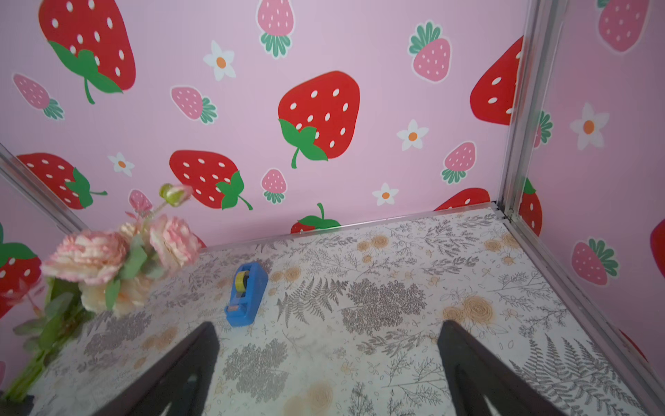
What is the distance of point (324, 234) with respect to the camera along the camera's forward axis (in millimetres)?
621

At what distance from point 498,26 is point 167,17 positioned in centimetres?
58.5

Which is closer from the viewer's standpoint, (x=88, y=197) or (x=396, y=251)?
(x=396, y=251)

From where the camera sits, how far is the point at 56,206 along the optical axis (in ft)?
2.221

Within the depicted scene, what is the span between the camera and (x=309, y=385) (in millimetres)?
363

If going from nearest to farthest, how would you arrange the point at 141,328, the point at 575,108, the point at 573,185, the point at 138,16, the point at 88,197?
1. the point at 575,108
2. the point at 573,185
3. the point at 138,16
4. the point at 141,328
5. the point at 88,197

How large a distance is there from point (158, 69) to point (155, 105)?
0.246ft

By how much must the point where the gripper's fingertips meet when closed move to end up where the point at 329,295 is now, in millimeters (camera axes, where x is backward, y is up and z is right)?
(-381, -123, 0)

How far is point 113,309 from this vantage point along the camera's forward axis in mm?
271

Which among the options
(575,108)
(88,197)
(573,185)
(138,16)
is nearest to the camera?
(575,108)

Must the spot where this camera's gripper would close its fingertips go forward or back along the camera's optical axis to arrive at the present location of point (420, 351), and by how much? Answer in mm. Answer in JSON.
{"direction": "forward", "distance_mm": 262}

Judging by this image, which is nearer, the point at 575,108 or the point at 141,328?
the point at 575,108

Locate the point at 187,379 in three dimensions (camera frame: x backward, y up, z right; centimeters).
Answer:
(-7.8, -5.5, -4.7)

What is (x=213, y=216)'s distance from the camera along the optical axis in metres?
0.678

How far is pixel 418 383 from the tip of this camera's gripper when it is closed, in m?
0.323

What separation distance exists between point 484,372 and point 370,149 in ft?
1.605

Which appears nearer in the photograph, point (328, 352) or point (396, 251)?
point (328, 352)

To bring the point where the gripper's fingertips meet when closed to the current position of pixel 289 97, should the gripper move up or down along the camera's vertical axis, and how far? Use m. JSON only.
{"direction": "up", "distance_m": 0.257}

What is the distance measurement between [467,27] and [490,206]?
36.3 centimetres

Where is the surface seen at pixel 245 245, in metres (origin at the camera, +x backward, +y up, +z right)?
(-0.676, -0.112, -0.243)

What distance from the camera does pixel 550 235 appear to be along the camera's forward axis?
1.472 ft

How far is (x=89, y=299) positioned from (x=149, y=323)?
1.182 ft

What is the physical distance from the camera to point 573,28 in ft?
1.111

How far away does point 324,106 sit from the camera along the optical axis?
0.489m

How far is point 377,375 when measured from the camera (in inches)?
13.71

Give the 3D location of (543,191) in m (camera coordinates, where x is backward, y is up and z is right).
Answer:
(-0.449, 0.023, 0.415)

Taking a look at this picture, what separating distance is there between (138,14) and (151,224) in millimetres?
400
